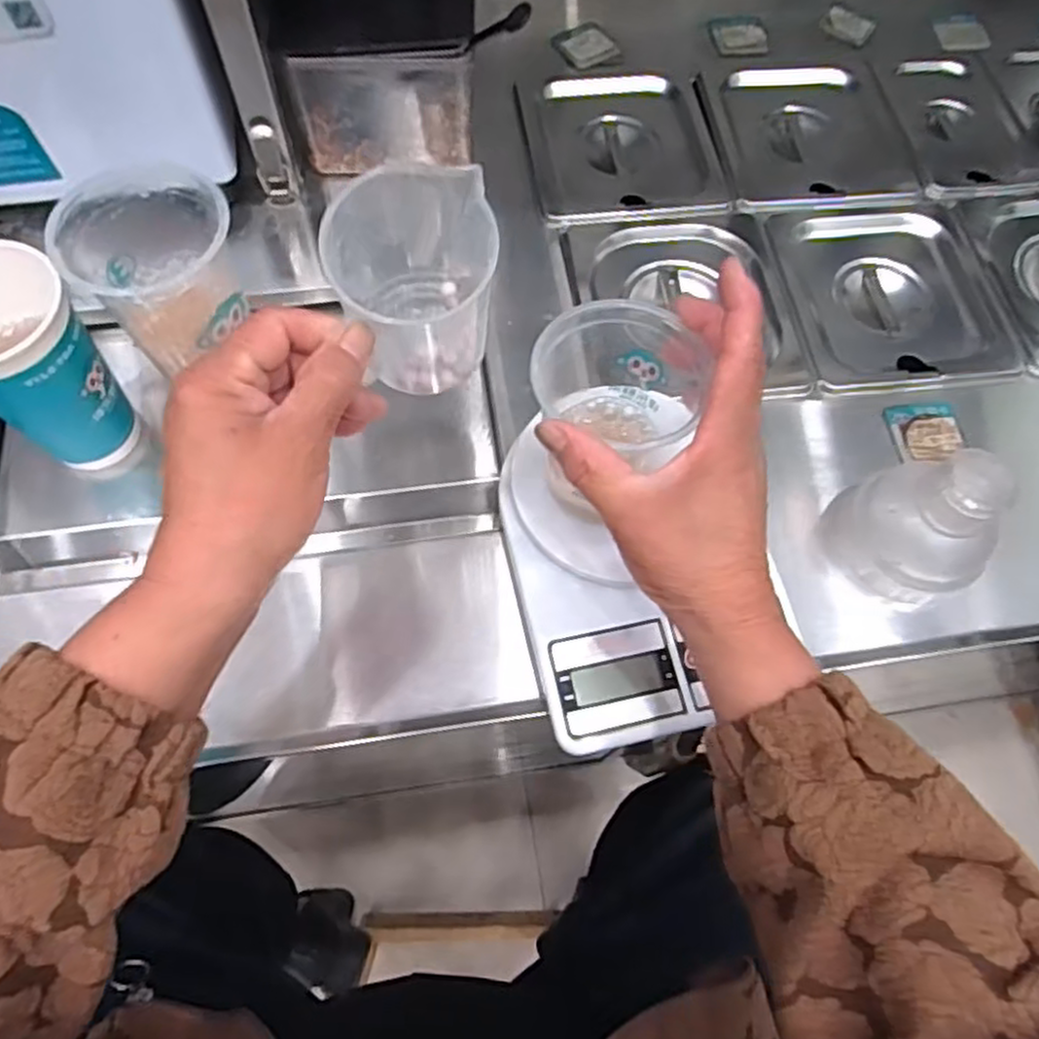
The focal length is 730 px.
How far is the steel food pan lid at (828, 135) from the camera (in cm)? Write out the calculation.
Endpoints: (719, 135), (899, 135)
Real size ≈ 15.7 cm
Size in the image = 899 - 719 = 180 px
Distance = focal length · real size / size in the image = 730 · 15.7 / 180 = 63.7 cm
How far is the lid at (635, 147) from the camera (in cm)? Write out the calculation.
Endpoints: (527, 147), (712, 147)
Real size ≈ 15.7 cm
Size in the image = 712 - 527 = 185 px
Distance = focal length · real size / size in the image = 730 · 15.7 / 185 = 62.0 cm
